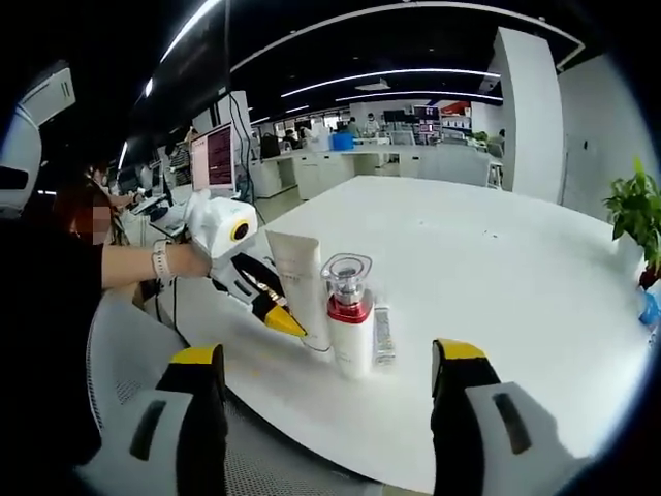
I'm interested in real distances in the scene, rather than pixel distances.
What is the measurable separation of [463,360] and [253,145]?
401.0cm

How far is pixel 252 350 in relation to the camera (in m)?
0.291

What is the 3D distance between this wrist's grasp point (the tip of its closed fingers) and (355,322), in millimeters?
53

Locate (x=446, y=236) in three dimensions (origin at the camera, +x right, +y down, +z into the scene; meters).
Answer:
(0.304, -0.029, 0.504)

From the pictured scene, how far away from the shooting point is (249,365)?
0.267m

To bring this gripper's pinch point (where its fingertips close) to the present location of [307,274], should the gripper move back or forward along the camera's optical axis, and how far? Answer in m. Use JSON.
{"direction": "forward", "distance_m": 0.062}

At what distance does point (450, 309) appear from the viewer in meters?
0.304

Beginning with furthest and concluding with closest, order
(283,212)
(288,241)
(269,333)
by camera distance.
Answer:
(283,212)
(269,333)
(288,241)

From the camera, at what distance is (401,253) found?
0.466m

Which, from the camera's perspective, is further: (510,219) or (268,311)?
(510,219)

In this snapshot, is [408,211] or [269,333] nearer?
[269,333]

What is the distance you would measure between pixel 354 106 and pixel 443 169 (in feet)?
16.108

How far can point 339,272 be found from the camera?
17.2 cm

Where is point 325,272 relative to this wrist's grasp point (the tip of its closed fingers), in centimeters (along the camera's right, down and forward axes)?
(-1.4, -3.5, 4.9)

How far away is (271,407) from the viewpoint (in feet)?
0.685

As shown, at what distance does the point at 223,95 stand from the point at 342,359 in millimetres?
589

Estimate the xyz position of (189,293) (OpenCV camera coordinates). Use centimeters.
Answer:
(-32.9, 11.0, 43.1)

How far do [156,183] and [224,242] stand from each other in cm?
149.2

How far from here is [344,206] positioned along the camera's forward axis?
77.6 centimetres

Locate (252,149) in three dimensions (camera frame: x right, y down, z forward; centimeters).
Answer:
(-133.1, -171.2, 337.3)

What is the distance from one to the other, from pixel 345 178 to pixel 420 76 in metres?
3.938

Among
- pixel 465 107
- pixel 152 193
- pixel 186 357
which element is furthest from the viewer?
pixel 465 107

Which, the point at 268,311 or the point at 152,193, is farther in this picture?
the point at 152,193

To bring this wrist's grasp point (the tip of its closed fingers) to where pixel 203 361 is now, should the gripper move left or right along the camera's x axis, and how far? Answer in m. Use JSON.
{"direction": "left", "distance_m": 0.068}

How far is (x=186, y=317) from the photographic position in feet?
1.185

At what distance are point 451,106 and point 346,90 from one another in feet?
8.948

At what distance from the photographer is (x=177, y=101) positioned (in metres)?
0.479
